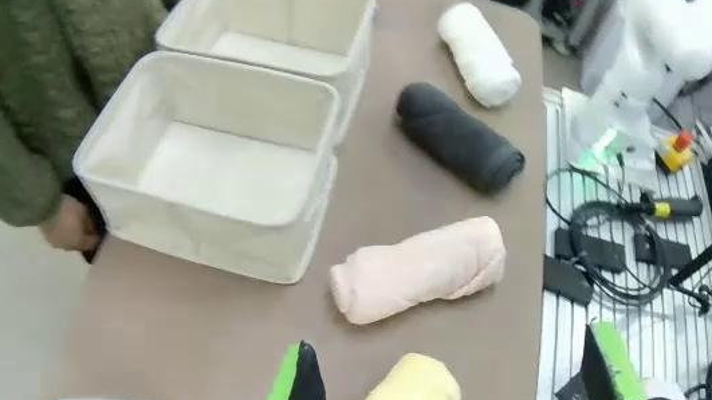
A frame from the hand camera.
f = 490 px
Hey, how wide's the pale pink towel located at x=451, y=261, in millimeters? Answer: 77 mm
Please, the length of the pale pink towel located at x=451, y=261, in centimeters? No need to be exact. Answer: 21 cm
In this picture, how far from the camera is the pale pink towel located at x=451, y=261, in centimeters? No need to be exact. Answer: 57 cm
